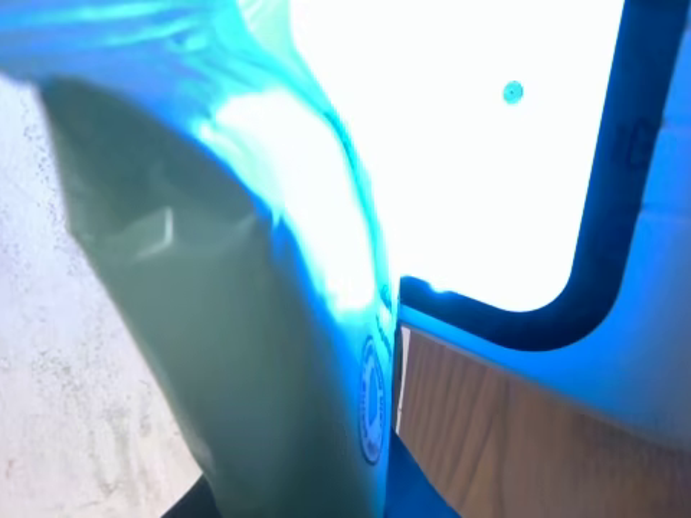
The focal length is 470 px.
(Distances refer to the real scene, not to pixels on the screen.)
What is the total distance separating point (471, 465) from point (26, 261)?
19.9cm

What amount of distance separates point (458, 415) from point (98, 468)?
164 mm

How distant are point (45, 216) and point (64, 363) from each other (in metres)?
0.06

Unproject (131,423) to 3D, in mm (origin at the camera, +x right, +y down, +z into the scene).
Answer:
(-94, 73, 199)

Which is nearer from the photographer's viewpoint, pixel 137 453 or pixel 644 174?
pixel 644 174

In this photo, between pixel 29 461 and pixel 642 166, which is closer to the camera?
pixel 642 166

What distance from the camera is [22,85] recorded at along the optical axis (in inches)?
5.32

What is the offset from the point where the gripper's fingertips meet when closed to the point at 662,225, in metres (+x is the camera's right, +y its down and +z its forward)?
(0.046, -0.038, -0.036)

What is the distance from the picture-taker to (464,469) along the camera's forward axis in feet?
0.71

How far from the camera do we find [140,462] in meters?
0.21

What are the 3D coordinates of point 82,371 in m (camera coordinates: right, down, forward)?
(-0.105, 0.045, 0.179)

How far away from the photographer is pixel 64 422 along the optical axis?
185 mm

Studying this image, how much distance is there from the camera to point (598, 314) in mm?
67

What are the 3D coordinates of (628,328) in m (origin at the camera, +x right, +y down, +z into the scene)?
(0.038, 0.009, 0.066)

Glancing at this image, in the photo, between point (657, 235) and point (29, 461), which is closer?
point (657, 235)

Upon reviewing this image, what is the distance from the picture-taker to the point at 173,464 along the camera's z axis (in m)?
0.22

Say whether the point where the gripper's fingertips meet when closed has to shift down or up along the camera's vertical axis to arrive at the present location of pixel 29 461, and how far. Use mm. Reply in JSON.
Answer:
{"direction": "down", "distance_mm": 52}

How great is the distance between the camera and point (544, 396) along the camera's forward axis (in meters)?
0.17

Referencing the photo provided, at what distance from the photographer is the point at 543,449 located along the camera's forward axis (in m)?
0.17

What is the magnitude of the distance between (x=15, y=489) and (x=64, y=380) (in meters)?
0.06

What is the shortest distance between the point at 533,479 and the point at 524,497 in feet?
0.04

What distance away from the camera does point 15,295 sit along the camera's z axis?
157 mm

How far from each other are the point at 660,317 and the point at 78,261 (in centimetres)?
16.9

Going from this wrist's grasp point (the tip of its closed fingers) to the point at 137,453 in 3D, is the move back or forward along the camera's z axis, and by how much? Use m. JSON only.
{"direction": "forward", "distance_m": 0.111}

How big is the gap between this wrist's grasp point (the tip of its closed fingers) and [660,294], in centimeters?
6.5
